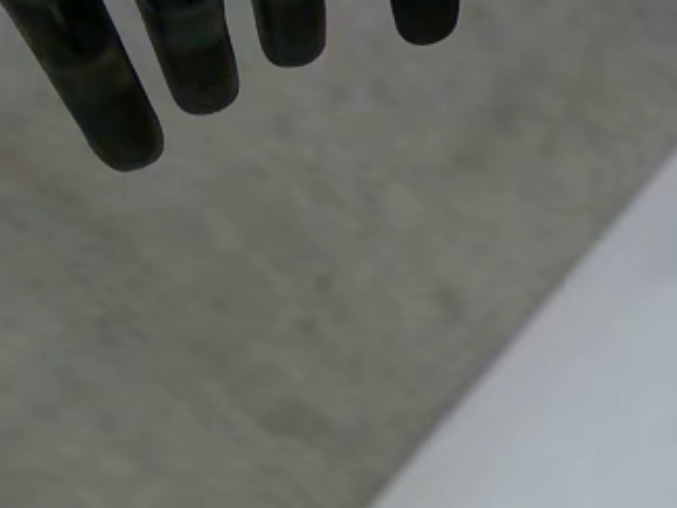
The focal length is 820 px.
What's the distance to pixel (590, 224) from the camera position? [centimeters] 82.3 centimeters
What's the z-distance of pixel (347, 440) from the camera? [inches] 27.6 inches
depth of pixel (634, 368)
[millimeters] 490 millimeters
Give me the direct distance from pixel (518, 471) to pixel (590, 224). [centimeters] 39.0 centimeters
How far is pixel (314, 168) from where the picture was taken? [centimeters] 74.7 centimeters
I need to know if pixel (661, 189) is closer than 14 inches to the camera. No
